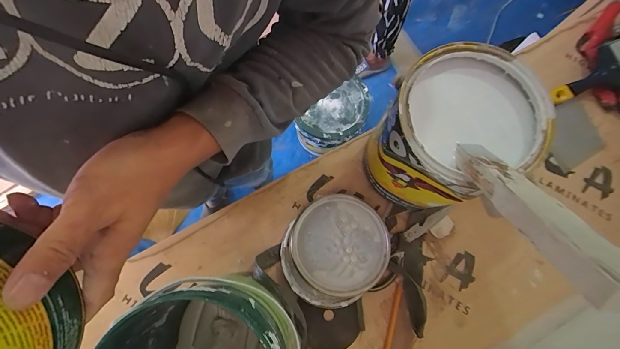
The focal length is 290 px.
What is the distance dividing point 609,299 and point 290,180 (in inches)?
15.60

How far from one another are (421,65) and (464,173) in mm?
126

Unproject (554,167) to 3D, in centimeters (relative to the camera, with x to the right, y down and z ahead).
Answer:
(43.0, -1.2, 50.5)

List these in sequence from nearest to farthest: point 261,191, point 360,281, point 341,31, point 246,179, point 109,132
point 109,132 → point 341,31 → point 360,281 → point 261,191 → point 246,179

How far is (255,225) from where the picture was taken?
0.476 metres

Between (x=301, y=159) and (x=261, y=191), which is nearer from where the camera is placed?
(x=261, y=191)

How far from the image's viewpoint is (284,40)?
0.931 feet

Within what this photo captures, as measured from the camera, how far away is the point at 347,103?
1.115 meters

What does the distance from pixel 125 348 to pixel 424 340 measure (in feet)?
1.315

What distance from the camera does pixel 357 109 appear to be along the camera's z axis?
43.29 inches

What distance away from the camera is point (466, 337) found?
1.441 feet

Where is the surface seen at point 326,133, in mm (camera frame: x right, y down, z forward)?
(64, -152, 1078)

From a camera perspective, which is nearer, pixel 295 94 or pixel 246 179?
pixel 295 94

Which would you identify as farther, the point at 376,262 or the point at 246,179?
the point at 246,179

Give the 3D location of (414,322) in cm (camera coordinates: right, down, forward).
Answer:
(15.8, 22.3, 43.4)

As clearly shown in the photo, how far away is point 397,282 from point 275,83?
0.360 meters

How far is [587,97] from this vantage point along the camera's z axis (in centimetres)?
52.2

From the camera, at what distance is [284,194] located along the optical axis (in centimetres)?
48.7

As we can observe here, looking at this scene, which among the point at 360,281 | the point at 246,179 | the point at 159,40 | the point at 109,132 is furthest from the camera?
the point at 246,179

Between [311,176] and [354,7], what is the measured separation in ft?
0.938

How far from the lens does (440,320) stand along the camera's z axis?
44.5 cm

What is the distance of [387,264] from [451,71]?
0.919ft

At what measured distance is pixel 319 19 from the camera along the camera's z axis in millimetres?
265
